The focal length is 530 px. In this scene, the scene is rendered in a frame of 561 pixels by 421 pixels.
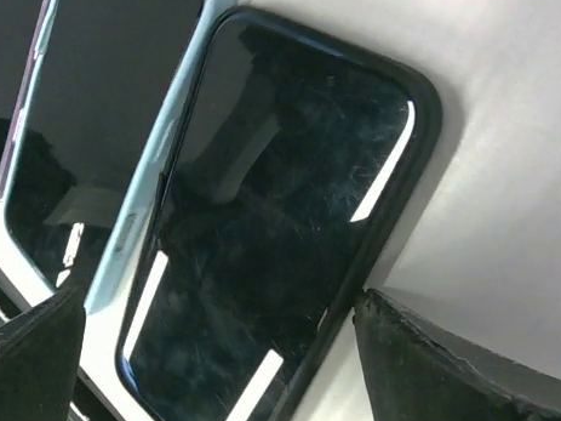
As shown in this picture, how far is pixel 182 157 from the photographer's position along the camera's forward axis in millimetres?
172

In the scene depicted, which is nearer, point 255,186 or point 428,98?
point 428,98

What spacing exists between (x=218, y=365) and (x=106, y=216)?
0.072 metres

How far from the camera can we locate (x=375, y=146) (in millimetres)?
138

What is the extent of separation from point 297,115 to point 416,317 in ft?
0.209

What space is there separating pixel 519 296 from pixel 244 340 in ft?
0.268

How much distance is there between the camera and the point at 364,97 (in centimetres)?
13.9

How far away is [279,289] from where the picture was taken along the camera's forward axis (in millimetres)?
160

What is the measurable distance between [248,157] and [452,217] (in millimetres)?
60

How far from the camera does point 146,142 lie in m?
0.180

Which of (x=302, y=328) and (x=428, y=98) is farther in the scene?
(x=302, y=328)

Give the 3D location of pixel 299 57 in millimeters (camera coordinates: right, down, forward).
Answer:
(5, -41, 146)

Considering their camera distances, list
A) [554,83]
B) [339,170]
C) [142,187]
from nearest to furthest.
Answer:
[554,83], [339,170], [142,187]

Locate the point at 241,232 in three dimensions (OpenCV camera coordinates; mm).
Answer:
(-13, 7, 165)

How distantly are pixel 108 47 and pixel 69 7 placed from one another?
0.026 meters

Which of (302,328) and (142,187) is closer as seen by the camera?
(302,328)

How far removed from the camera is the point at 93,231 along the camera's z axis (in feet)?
0.662

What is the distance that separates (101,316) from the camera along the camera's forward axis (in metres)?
0.221

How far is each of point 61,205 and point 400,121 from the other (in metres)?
0.144

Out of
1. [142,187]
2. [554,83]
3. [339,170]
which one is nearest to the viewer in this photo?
[554,83]

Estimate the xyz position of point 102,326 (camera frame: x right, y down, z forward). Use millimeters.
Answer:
(-79, 51, 222)

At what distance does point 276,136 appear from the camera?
15.3cm

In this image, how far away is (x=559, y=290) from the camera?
0.421ft
